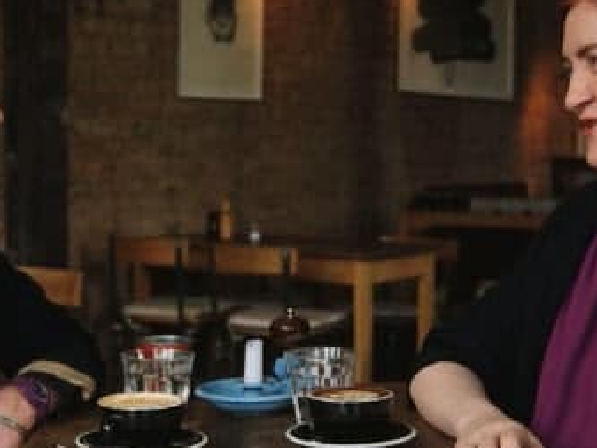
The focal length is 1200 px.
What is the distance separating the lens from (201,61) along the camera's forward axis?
6.66 metres

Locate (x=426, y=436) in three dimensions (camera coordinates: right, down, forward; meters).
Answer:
(0.18, 0.29, 1.66)

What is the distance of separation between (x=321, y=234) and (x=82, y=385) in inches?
228

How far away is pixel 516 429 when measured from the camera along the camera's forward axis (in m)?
1.50

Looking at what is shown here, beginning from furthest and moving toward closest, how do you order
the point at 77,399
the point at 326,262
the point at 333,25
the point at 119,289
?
1. the point at 333,25
2. the point at 119,289
3. the point at 326,262
4. the point at 77,399

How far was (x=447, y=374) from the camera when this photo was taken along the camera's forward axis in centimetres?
179

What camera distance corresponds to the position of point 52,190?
18.8 ft

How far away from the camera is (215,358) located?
5.57 meters

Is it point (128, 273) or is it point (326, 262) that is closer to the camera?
point (326, 262)

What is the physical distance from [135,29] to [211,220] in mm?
1204

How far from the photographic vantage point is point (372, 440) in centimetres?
155

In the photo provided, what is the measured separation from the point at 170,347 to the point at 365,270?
3197 millimetres

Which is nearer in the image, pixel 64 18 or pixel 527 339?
pixel 527 339

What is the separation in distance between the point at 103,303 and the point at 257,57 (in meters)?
1.84

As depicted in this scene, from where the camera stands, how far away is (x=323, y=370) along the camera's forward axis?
1.68m

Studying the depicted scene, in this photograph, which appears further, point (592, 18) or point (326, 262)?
point (326, 262)

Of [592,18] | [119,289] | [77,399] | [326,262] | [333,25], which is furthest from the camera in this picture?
[333,25]

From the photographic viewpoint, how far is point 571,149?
11.0 metres

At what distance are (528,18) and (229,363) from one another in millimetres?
5348

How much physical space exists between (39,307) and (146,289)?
365 centimetres

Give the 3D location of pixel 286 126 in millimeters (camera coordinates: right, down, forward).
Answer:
(-77, -600, 7351)

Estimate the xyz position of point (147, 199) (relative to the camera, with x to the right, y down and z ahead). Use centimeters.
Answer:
(-80, -13, 637)

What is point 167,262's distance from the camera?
539cm
